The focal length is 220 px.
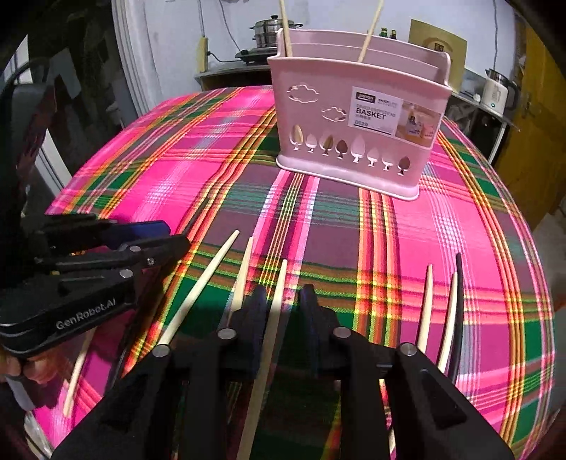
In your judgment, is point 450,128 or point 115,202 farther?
point 450,128

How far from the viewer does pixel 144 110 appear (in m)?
0.871

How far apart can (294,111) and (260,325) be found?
160 millimetres

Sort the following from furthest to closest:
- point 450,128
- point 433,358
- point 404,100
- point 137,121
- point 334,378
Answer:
1. point 137,121
2. point 450,128
3. point 404,100
4. point 433,358
5. point 334,378

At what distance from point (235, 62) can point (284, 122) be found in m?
1.336

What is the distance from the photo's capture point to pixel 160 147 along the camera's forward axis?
0.269 m

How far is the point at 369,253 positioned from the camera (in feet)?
0.460

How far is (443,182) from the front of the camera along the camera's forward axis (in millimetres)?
187

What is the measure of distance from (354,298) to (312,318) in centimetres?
4.3

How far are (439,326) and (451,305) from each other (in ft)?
0.060

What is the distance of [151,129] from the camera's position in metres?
0.334

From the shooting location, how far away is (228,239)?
0.511 feet

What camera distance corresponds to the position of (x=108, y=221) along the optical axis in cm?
12.4

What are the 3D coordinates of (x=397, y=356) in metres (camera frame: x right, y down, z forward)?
(0.043, 0.044, 0.064)

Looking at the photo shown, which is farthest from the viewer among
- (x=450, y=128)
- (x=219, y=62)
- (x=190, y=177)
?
(x=219, y=62)

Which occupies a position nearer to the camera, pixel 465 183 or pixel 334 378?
pixel 334 378

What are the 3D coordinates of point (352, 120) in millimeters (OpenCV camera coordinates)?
(55, -90, 145)

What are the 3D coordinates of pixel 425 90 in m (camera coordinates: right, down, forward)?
(0.097, -0.100, 0.097)

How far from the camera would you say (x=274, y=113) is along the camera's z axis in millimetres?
306

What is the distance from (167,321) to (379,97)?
20.9 centimetres

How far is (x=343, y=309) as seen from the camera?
0.389ft

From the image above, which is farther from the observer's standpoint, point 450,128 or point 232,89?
point 232,89

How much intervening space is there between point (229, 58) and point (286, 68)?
151.6 cm
